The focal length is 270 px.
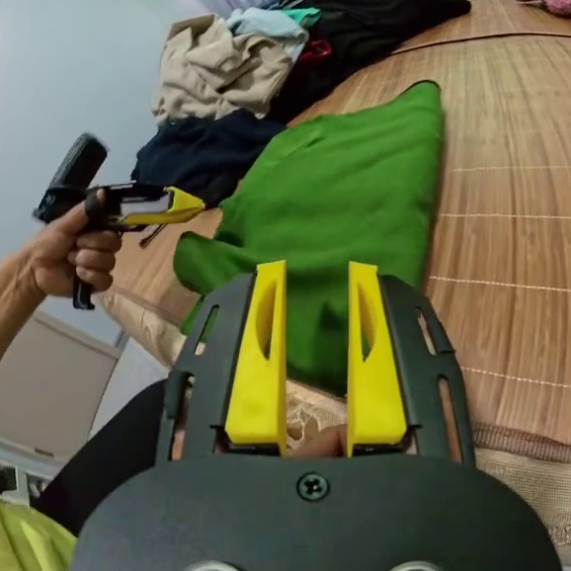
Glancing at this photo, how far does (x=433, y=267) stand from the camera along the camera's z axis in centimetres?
20.9

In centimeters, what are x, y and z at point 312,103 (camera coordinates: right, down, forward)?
(5.4, -43.4, 56.9)

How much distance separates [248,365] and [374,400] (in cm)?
3.7

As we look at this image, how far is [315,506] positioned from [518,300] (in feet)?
0.647

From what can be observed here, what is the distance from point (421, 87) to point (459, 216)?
0.234 m

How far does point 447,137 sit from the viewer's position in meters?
0.274

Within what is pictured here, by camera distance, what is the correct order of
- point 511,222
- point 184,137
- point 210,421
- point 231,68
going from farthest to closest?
point 184,137 > point 231,68 > point 511,222 > point 210,421

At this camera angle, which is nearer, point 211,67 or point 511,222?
point 511,222

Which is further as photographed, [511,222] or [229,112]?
[229,112]

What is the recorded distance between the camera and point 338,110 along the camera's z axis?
47.9 cm

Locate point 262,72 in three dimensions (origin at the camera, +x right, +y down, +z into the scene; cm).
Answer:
(-6.8, -48.5, 52.1)

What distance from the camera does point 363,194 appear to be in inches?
9.48

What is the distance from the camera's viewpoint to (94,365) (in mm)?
1589

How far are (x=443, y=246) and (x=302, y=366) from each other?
0.157 metres

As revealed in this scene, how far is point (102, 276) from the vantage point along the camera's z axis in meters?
0.259

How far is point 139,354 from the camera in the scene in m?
1.580

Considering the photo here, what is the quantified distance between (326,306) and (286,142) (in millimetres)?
308

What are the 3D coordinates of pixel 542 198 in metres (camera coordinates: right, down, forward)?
(0.228, -0.078, 0.168)

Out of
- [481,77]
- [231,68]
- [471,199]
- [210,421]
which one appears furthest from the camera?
[231,68]

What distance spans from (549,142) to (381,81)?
0.395 m

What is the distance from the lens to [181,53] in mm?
587

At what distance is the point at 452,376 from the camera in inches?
2.64

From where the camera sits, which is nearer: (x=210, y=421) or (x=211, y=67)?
(x=210, y=421)
